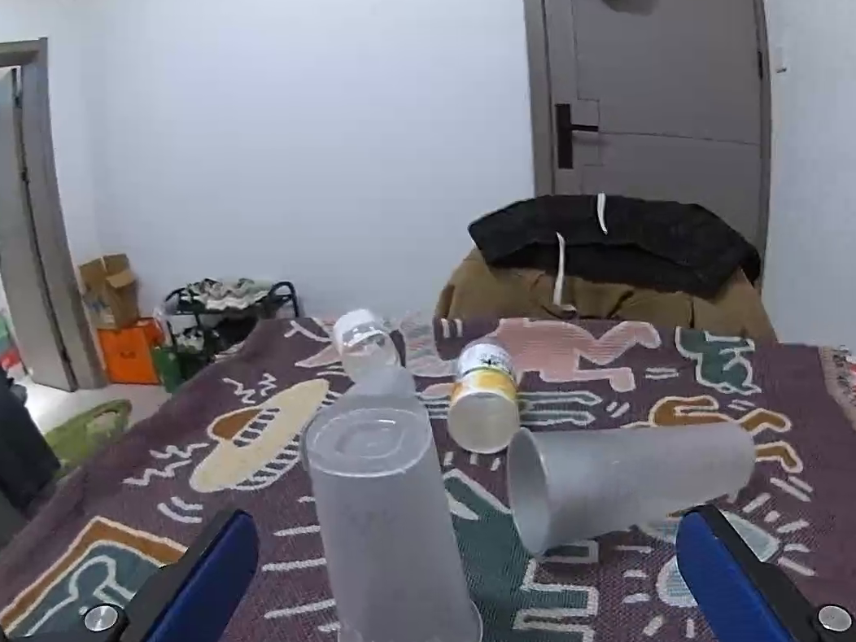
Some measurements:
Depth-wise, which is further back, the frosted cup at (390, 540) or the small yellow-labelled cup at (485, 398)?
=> small yellow-labelled cup
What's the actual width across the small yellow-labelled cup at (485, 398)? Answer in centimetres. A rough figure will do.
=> 6
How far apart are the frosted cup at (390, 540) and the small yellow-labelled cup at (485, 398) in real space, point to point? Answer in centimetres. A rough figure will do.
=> 23
